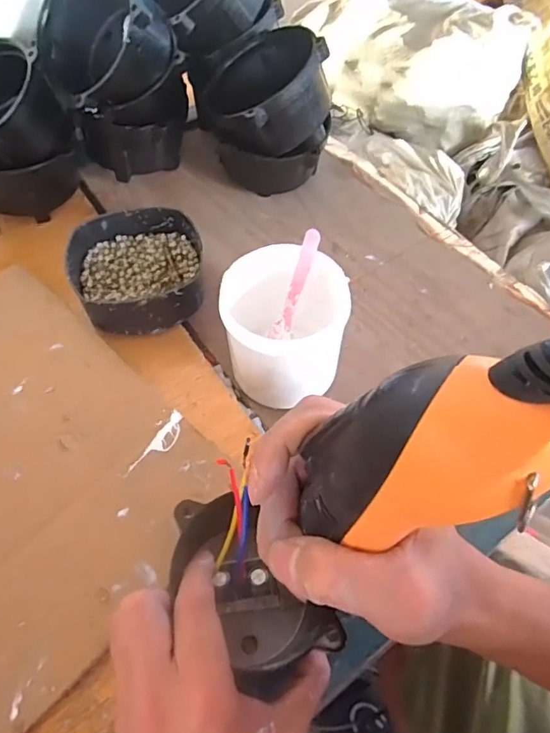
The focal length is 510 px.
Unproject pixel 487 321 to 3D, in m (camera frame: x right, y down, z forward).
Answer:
(0.206, -0.044, 0.488)

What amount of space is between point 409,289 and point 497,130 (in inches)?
42.13

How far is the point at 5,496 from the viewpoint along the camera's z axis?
0.37m

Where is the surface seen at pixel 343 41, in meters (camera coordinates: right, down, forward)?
(0.208, -0.993, 1.493)

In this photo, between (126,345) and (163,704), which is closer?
(163,704)

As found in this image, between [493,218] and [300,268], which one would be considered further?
[493,218]

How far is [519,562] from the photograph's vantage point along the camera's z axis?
2.532 ft

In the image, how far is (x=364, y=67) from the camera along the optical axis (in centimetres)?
142.4

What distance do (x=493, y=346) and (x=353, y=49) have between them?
139.1 cm

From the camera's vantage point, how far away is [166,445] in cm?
39.5

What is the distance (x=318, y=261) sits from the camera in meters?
0.39

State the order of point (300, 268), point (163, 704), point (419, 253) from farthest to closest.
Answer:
point (419, 253) → point (300, 268) → point (163, 704)

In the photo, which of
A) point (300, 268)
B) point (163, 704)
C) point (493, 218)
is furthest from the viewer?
point (493, 218)

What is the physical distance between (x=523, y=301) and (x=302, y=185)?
0.928ft

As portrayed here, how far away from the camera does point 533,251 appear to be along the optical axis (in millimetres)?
1258

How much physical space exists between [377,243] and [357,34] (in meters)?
1.28

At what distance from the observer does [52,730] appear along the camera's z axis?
313mm

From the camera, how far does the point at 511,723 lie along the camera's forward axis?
46.6cm

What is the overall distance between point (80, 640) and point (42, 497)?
10.0cm

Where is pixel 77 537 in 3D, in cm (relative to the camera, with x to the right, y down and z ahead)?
(-13.7, 11.8, 35.8)

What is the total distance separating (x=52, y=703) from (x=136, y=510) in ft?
0.39

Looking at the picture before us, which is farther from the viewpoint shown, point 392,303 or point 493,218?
point 493,218

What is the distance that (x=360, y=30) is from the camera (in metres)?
1.47
